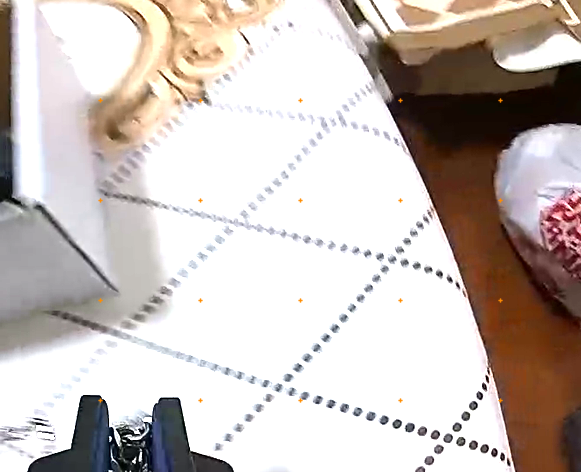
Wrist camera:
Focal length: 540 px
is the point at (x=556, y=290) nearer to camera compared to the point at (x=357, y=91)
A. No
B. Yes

A.

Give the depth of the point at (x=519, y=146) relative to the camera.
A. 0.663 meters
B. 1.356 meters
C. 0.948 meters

A.

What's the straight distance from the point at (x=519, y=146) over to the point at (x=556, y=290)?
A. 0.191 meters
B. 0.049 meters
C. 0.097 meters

A.

